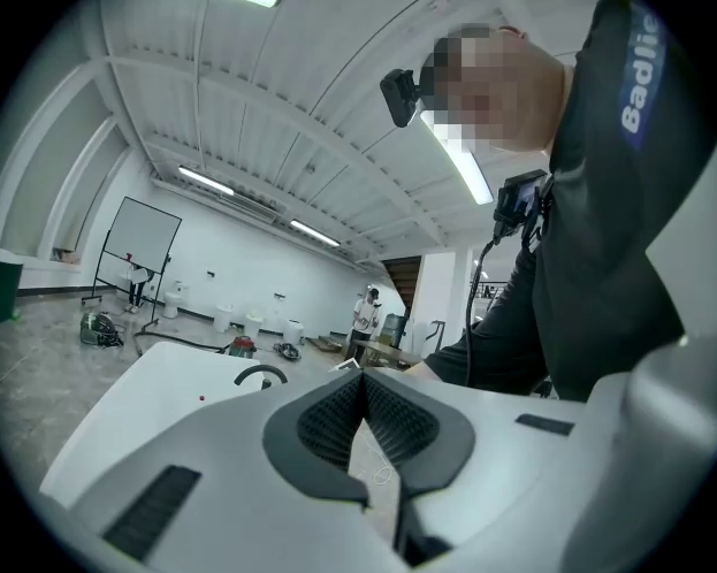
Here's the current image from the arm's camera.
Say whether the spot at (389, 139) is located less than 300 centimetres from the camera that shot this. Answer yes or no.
Yes
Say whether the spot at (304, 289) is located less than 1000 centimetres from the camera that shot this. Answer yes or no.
Yes
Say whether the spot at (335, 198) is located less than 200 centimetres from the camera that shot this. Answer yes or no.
No
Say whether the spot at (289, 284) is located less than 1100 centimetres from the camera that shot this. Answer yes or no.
Yes
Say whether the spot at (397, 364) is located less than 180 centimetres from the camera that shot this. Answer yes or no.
No
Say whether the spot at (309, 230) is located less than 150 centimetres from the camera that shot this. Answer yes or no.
No
